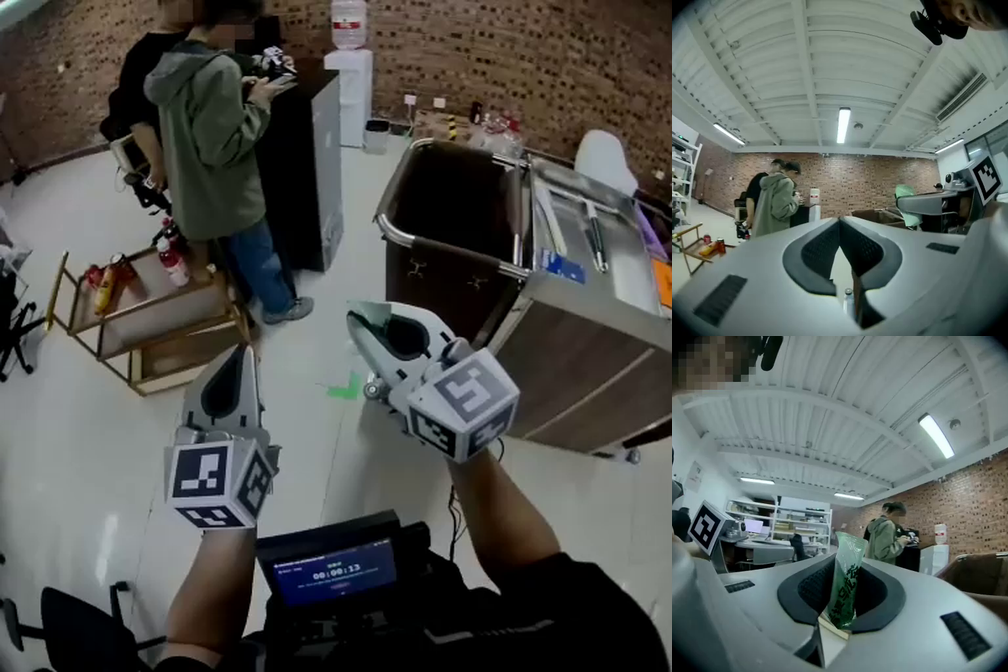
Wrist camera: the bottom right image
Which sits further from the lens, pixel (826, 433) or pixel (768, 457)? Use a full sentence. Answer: For pixel (768, 457) versus pixel (826, 433), the deeper object is pixel (768, 457).
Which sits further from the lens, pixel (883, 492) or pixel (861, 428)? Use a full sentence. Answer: For pixel (861, 428) versus pixel (883, 492), the deeper object is pixel (883, 492).
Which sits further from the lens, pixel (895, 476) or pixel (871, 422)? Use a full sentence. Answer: For pixel (871, 422) versus pixel (895, 476), the deeper object is pixel (895, 476).
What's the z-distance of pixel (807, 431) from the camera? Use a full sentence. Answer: In camera coordinates, pixel (807, 431) has a depth of 223 centimetres.
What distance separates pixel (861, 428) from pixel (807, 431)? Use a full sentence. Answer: The distance from pixel (861, 428) to pixel (807, 431) is 139 centimetres.
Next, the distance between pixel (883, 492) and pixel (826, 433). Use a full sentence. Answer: The distance of pixel (883, 492) from pixel (826, 433) is about 414 centimetres.
